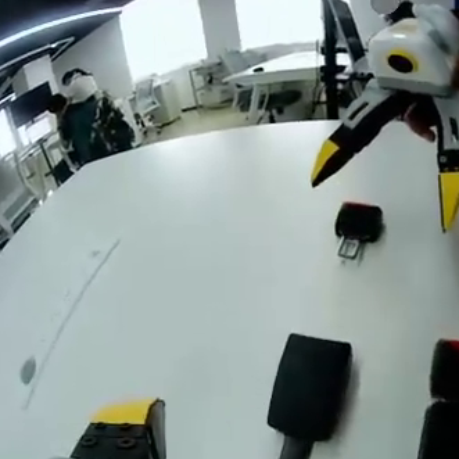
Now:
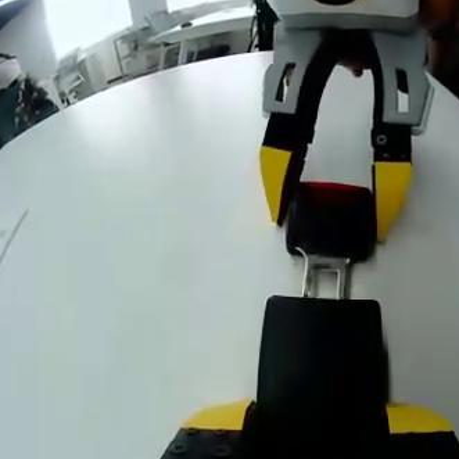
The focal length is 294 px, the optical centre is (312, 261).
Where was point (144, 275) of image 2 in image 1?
[218, 310]
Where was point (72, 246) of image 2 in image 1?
[163, 279]
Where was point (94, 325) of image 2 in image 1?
[178, 336]
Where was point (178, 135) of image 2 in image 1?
[248, 203]
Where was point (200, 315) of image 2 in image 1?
[251, 341]
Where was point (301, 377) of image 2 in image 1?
[299, 380]
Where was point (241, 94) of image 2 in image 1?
[301, 170]
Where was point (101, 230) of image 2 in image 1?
[187, 272]
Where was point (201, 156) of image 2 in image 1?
[265, 226]
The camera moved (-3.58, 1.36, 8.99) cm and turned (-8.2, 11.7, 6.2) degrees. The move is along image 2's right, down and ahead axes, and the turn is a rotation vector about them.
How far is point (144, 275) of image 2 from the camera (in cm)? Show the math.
Same point in image 1: (218, 310)
Lens distortion: too large to triangulate
Depth by eye ≈ 16.6 cm
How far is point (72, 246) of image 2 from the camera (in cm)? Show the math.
Same point in image 1: (163, 279)
Lens distortion: too large to triangulate
Depth by eye ≈ 18.3 cm
